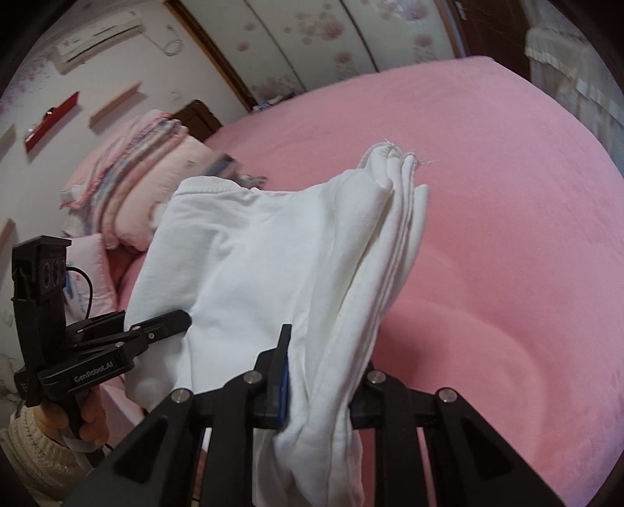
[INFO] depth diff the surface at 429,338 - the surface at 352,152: -28.2 cm
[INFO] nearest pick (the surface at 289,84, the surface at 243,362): the surface at 243,362
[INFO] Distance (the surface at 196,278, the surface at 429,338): 23.6 cm
